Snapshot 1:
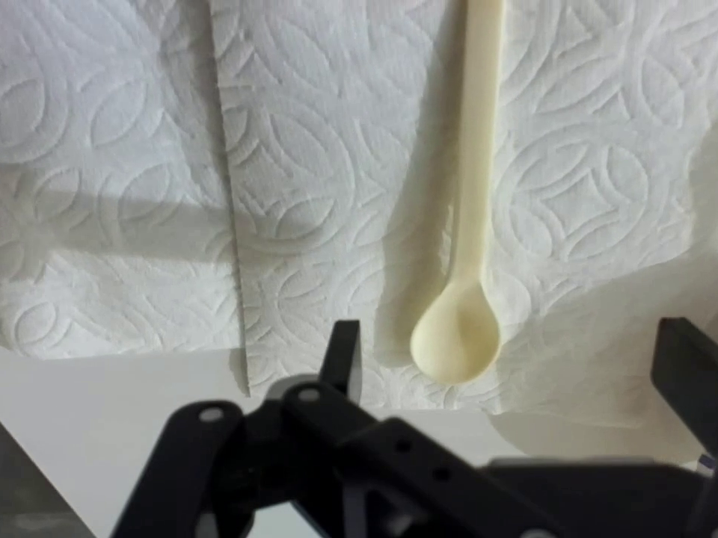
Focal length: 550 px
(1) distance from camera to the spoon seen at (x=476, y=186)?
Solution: 16.8 centimetres.
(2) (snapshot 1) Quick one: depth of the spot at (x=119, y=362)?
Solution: 23.7 centimetres.
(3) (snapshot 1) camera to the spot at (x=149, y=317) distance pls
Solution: 21.6 centimetres.
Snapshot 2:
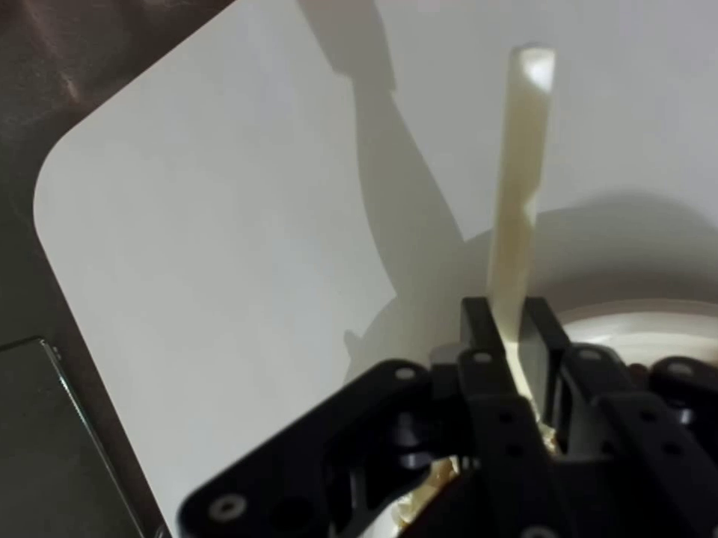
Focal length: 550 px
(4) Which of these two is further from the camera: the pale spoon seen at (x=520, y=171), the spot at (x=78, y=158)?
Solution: The spot at (x=78, y=158).
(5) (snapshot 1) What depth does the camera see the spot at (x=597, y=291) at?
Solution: 19.9 centimetres.
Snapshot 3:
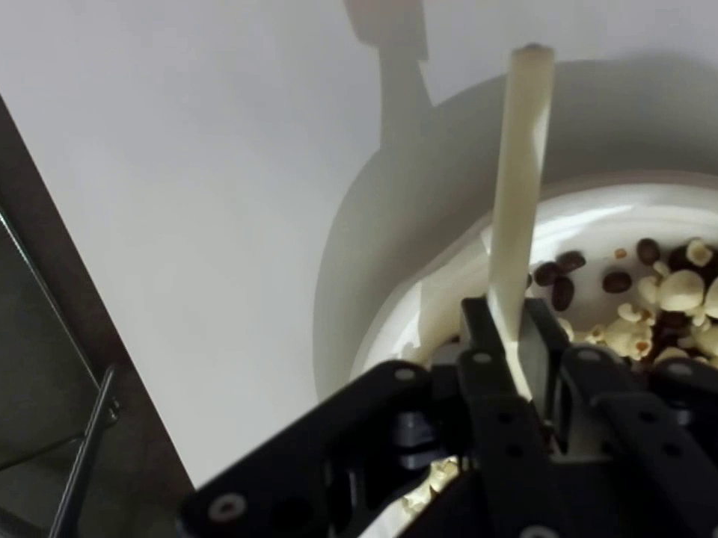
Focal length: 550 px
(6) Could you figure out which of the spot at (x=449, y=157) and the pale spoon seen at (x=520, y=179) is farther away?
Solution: The spot at (x=449, y=157).
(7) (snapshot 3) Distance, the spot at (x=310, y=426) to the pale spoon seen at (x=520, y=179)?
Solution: 8.7 centimetres.
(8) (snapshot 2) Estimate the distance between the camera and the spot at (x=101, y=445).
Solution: 118.9 centimetres.
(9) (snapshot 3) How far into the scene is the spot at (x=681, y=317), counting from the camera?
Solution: 19.4 centimetres.
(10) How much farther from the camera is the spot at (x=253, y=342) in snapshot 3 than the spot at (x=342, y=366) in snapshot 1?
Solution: 12.3 centimetres.
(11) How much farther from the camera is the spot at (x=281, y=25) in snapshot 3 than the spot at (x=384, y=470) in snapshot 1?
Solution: 14.6 centimetres.
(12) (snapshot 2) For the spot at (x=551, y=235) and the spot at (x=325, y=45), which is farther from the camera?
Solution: The spot at (x=325, y=45).
